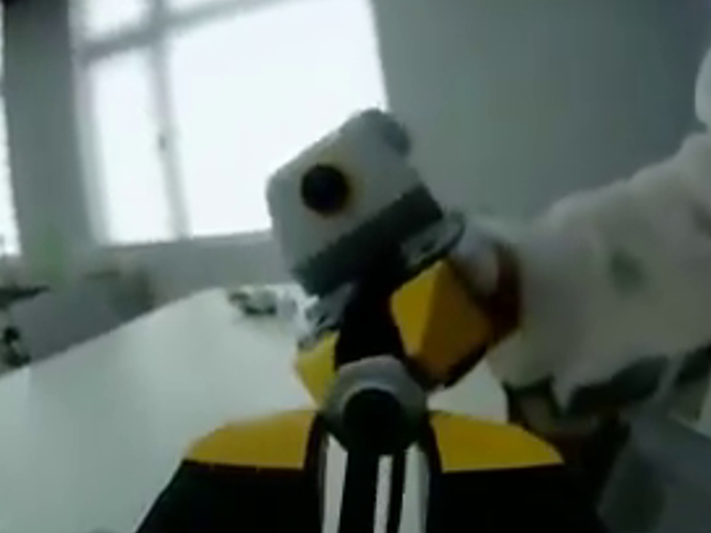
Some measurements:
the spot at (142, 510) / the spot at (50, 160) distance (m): 2.781
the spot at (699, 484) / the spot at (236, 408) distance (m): 0.839
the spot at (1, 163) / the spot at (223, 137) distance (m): 1.612
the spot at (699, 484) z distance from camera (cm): 22.7
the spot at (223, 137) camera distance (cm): 256.7
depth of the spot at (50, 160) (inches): 110.7
